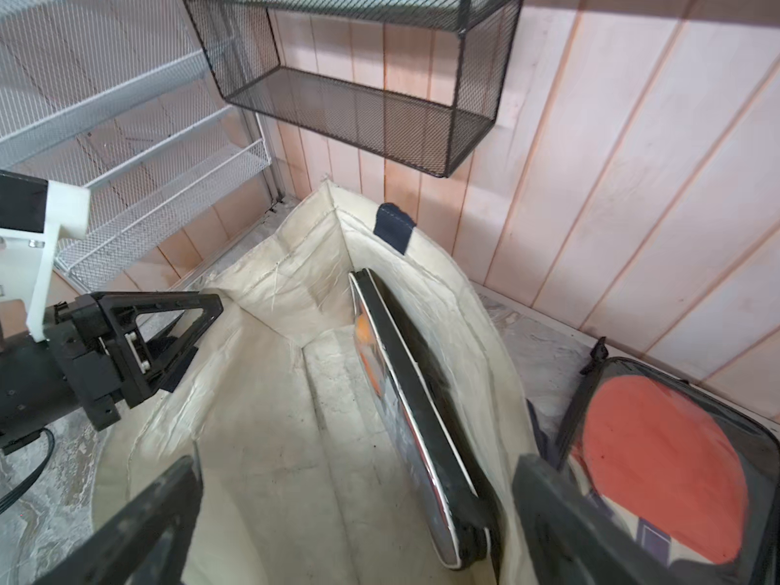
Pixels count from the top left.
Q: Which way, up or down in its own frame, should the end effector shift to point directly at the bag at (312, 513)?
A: down
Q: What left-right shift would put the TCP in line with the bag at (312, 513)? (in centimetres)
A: 5.5 to the left
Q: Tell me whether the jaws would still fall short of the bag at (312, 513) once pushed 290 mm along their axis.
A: No.
